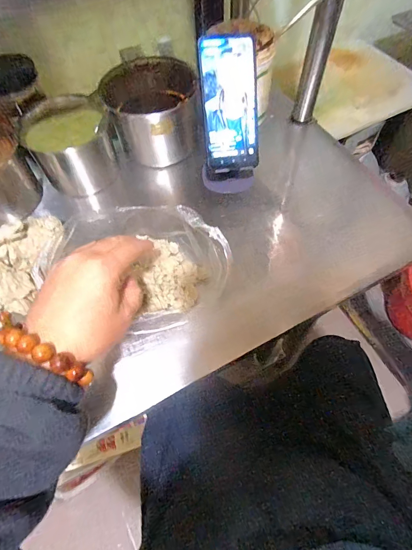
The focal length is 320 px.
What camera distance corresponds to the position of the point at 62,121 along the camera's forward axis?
0.51 m

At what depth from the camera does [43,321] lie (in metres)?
0.27

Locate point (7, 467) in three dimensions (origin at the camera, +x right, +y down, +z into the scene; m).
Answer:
(-0.135, 0.131, 0.220)

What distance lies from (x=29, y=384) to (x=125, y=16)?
70.4 centimetres

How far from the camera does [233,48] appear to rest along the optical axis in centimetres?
43.8

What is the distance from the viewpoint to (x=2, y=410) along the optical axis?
22.5 centimetres

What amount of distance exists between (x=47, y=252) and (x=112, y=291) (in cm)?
12.3

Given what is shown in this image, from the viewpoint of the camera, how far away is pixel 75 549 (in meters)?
0.92

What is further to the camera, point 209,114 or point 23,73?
point 23,73

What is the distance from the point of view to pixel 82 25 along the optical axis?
0.61m

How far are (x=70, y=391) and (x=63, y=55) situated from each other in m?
0.65

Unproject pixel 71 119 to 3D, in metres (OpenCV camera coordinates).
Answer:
(-0.210, -0.241, 0.510)

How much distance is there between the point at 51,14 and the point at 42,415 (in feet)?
2.25

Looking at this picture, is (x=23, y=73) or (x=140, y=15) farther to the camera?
(x=140, y=15)

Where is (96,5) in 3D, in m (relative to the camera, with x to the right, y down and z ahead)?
(-0.201, -0.493, 0.604)

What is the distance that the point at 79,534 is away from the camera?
0.93 metres

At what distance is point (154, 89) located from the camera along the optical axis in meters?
0.58

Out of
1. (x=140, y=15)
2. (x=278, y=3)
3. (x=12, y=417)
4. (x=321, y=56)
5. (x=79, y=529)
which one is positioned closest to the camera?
(x=12, y=417)

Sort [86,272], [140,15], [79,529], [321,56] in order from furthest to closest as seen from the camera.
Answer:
1. [79,529]
2. [140,15]
3. [321,56]
4. [86,272]

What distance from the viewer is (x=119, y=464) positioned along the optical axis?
3.396ft

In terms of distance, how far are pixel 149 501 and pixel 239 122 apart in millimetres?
615

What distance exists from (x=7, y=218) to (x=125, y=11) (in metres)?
0.46

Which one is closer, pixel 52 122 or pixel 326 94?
pixel 52 122
